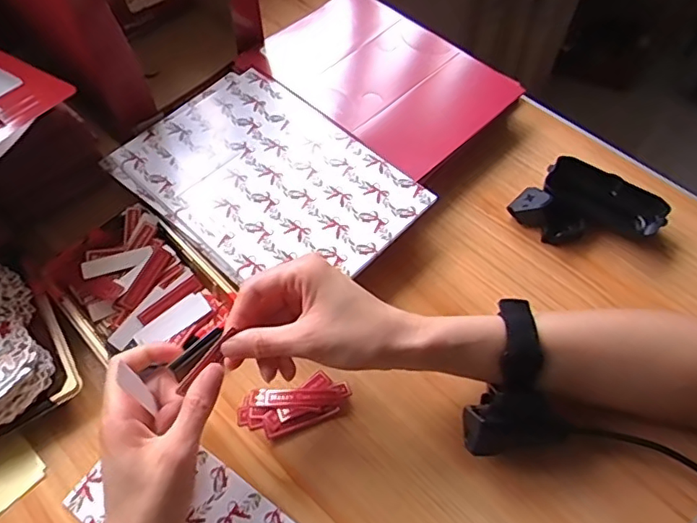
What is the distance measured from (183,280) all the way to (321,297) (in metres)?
0.178

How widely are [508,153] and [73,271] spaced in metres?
0.437

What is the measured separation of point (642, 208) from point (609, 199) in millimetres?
30

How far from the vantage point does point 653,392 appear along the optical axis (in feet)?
1.288

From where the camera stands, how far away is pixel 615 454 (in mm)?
414

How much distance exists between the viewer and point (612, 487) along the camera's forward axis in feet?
1.319

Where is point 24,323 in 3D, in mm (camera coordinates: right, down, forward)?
(-262, 50, 457)

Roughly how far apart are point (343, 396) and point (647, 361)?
22.3cm

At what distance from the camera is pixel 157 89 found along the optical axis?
62.4 cm

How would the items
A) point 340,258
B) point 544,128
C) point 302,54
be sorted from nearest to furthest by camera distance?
1. point 340,258
2. point 544,128
3. point 302,54

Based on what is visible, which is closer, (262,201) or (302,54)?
(262,201)

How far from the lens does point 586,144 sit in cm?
57.6

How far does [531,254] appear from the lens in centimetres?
50.9

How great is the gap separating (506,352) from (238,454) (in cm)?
21.2

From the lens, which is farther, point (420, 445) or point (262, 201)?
point (262, 201)

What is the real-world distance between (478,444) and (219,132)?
0.375 meters

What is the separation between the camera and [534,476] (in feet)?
1.336

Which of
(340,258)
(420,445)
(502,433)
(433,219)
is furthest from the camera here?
(433,219)

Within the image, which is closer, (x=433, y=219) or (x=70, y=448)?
(x=70, y=448)

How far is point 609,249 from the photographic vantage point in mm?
504

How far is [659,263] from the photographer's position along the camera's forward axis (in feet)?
1.638

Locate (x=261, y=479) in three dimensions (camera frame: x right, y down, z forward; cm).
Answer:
(-6.4, 15.9, 41.2)

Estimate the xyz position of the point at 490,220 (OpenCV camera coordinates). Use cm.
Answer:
(13.7, -3.9, 53.1)
